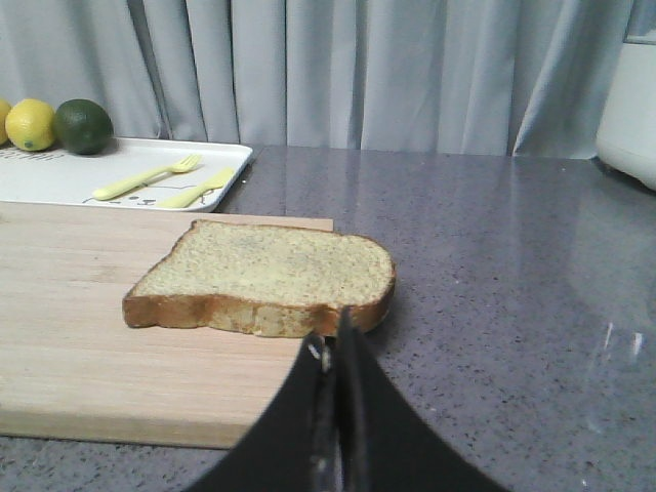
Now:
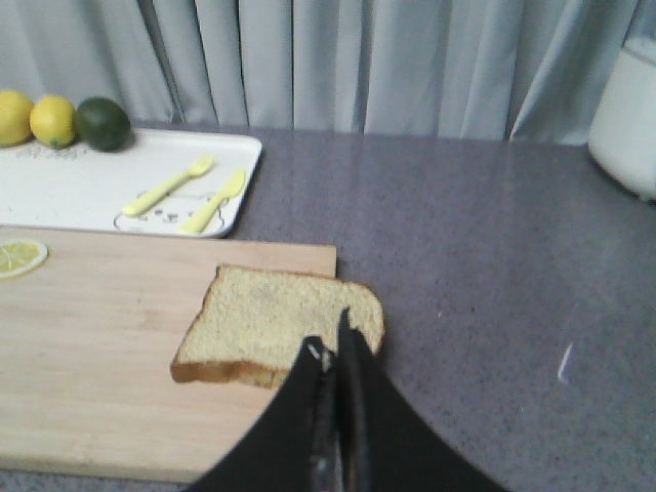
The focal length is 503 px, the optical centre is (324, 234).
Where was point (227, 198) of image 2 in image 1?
[211, 189]
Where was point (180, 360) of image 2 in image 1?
[136, 293]
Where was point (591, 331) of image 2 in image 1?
[640, 297]
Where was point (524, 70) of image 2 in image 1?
[523, 80]
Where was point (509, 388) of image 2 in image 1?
[553, 347]
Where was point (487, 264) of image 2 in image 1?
[506, 242]
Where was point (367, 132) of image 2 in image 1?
[364, 148]
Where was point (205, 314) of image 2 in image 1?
[173, 257]
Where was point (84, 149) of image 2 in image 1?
[61, 153]
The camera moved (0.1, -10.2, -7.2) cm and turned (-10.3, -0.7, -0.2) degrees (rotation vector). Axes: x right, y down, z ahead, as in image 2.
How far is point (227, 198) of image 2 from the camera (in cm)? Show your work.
Same point in image 1: (211, 189)
Lens distortion: small
With the camera's turn undone = (211, 189) rotated by (10.3, 0.7, 0.2) degrees = (214, 95)
Shift in y = 95 − 198 = -103 px
Pixels from centre = 95 − 234 = -139 px
Depth = (focal length × move down − pixels from centre × move ahead) ÷ shift = (503 × (-10.2) − (-139) × (-7.2)) ÷ (-103) = (-5130.6 − 1000.8) ÷ (-103) = -6131.4 ÷ (-103) = 59.5 cm
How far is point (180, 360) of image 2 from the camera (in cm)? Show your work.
Same point in image 1: (136, 293)
Lens distortion: small
With the camera's turn undone = (136, 293) rotated by (10.3, 0.7, 0.2) degrees = (144, 202)
Shift in y = 202 − 360 = -158 px
Pixels from centre = 202 − 234 = -32 px
Depth = (focal length × move down − pixels from centre × move ahead) ÷ shift = (503 × (-10.2) − (-32) × (-7.2)) ÷ (-158) = (-5130.6 − 230.4) ÷ (-158) = -5361 ÷ (-158) = 33.9 cm
